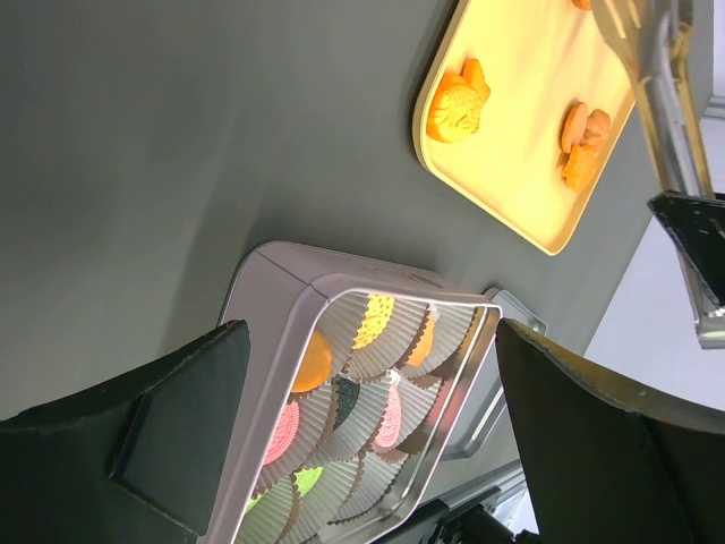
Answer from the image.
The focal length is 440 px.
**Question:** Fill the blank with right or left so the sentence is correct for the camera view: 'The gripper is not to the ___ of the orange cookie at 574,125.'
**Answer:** right

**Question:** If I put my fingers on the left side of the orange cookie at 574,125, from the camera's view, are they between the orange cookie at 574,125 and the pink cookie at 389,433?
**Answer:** yes

